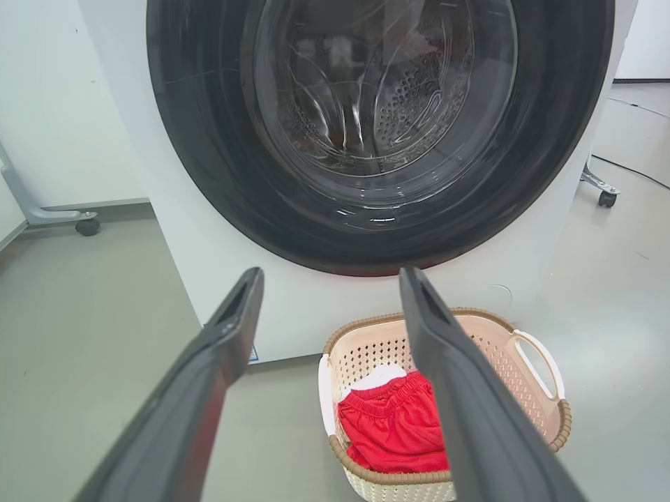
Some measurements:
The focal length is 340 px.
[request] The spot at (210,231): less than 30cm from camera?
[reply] no
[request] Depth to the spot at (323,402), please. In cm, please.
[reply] 42.6
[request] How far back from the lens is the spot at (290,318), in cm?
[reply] 56.6
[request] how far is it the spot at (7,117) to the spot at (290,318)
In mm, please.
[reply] 1081
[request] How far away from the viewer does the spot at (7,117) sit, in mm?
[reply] 945
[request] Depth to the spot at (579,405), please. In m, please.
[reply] 0.564
